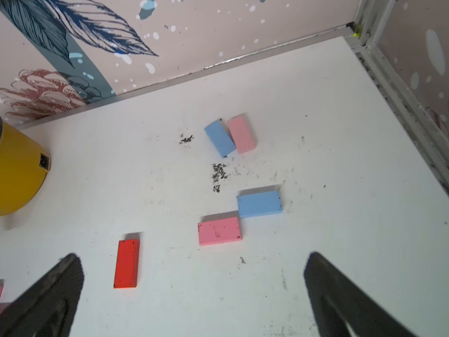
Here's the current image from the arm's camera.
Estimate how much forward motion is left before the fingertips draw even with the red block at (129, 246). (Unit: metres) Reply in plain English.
The forward offset of the red block at (129, 246) from the gripper's fingertips along the gripper's pointing direction is 0.176 metres.
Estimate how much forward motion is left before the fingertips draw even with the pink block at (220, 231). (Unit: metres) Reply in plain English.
The forward offset of the pink block at (220, 231) from the gripper's fingertips along the gripper's pointing direction is 0.170 metres.
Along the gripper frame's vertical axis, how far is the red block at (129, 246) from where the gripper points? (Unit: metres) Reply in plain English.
The up/down move of the end effector in its own frame that lines it up with the red block at (129, 246) is 0.208 metres down.
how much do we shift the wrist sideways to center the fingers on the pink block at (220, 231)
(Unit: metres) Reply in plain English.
The lateral move that lines the hand up with the pink block at (220, 231) is 0.037 metres right.
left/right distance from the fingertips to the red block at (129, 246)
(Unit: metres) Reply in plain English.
Seen from the wrist camera, the red block at (129, 246) is offset from the fingertips by 0.100 metres left.
